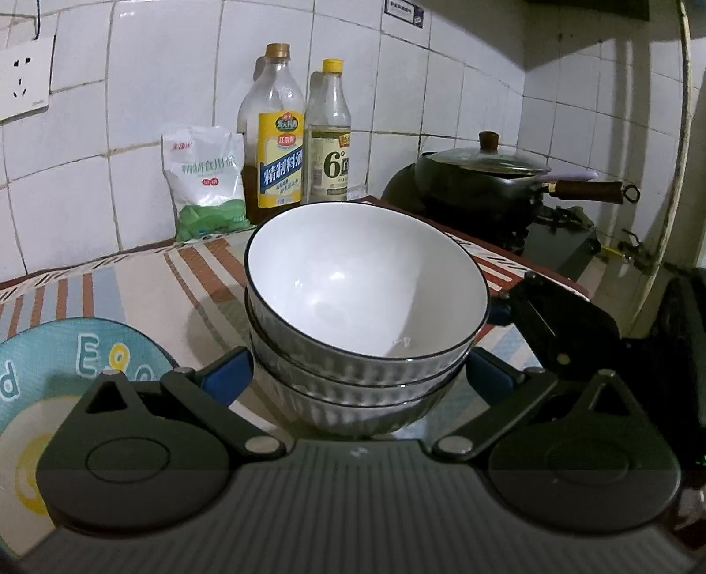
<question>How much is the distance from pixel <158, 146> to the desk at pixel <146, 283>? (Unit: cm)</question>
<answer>18.5 cm</answer>
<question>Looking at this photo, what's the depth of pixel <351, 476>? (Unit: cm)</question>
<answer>5.0 cm</answer>
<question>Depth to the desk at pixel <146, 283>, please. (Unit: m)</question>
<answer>0.290 m</answer>
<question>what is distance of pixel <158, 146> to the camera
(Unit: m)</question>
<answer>0.346 m</answer>
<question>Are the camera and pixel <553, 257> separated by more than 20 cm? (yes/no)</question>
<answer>yes</answer>
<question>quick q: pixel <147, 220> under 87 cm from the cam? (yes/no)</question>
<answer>yes</answer>
